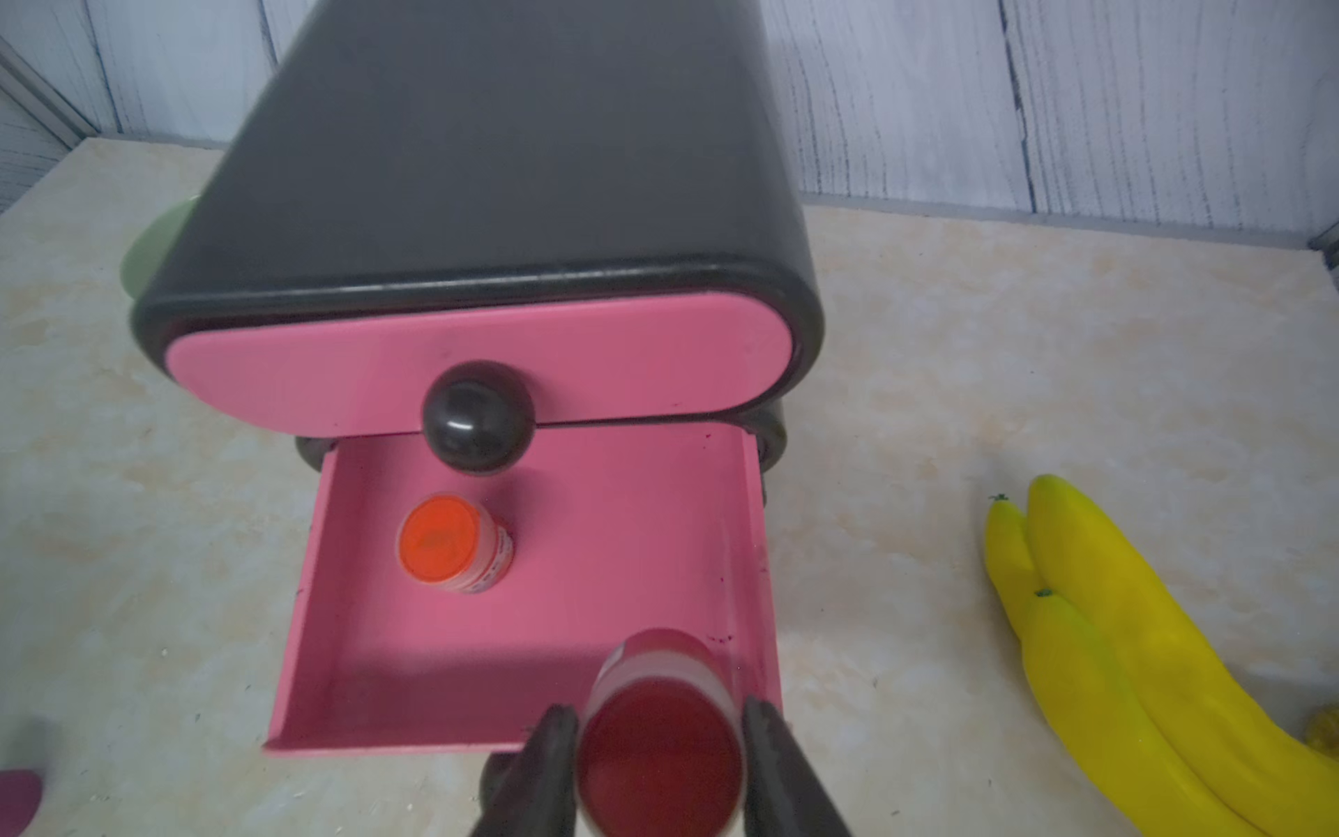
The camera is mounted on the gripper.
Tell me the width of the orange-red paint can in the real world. 0.040 metres.
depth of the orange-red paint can 0.170 metres.
